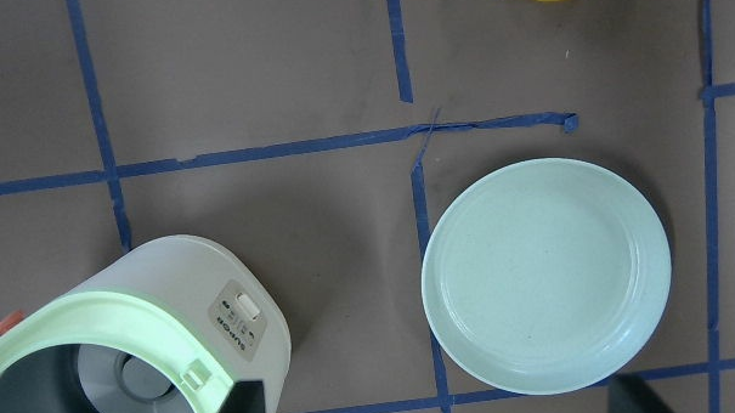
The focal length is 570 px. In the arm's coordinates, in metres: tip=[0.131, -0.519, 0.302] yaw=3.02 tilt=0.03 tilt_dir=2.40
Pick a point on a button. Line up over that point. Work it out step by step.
Button: pixel (247, 304)
Going straight down, the gripper lands at: (398, 211)
Gap right in the image ≈ -0.107 m
Gap up in the image ≈ -0.049 m
Image right, in the arm's axes = (cos(yaw), sin(yaw)) = (cos(3.02), sin(3.02)) = (-0.993, 0.121)
Image up, in the arm's axes = (-sin(yaw), cos(yaw)) = (-0.121, -0.993)
Move = gap right · image right + gap up · image up = -0.107 · (-0.993, 0.121) + (-0.049) · (-0.121, -0.993) = (0.112, 0.036) m
Goal = tip + move = (0.131, -0.519) + (0.112, 0.036) = (0.243, -0.483) m
Distance to move = √(0.112² + 0.036²) = 0.118 m
Lined up to begin with (within 0.02 m)? 0.118 ≥ 0.02, so no
